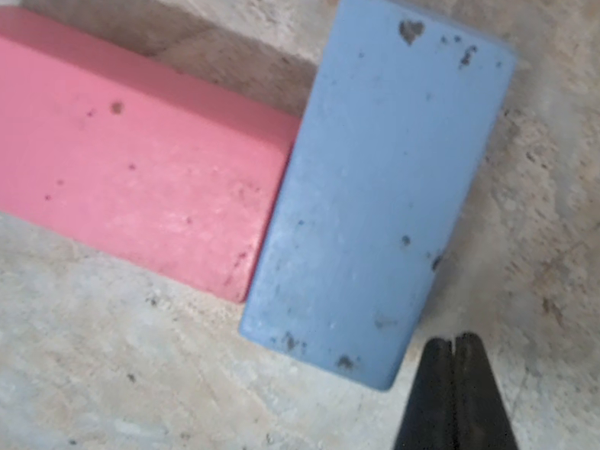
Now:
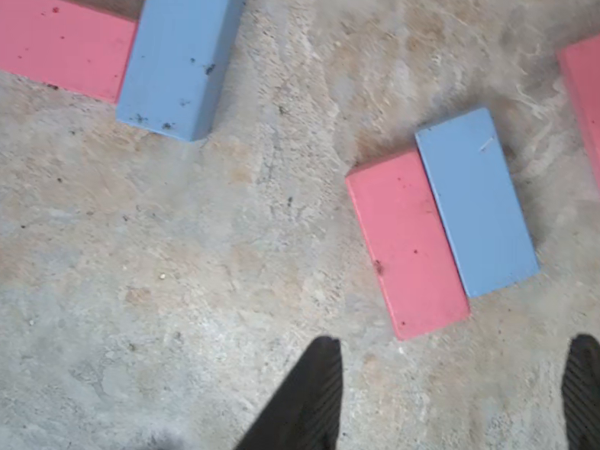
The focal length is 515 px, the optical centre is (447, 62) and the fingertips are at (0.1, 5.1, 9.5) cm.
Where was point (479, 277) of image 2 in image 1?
out of view
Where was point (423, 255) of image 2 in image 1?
out of view
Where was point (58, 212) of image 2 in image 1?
[130, 427]
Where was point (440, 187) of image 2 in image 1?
out of view
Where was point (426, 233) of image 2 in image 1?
out of view
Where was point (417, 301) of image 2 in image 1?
out of view
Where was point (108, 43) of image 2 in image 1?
[228, 186]
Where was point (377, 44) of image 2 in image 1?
out of view
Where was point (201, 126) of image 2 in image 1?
[407, 354]
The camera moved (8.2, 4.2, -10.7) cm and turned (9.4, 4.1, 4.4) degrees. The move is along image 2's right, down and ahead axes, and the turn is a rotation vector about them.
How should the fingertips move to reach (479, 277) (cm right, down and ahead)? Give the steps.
In image 1: out of view, so can't triangulate
Depth by eye ≈ 18.9 cm
Right of the camera ≈ 1.2 cm
Down from the camera ≈ 7.3 cm
From the fingertips = (right, down, depth) - fingertips = (1.2, 7.3, 18.9) - (0.1, 5.1, 9.5) = (1.1, 2.2, 9.4) cm
Between the fingers? no
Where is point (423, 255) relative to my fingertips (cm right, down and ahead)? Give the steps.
In image 1: out of view, so can't triangulate
Depth by eye ≈ 18.9 cm
Right of the camera ≈ -0.9 cm
Down from the camera ≈ 6.6 cm
From the fingertips = (right, down, depth) - fingertips = (-0.9, 6.6, 18.9) - (0.1, 5.1, 9.5) = (-1.0, 1.5, 9.4) cm
Between the fingers? no
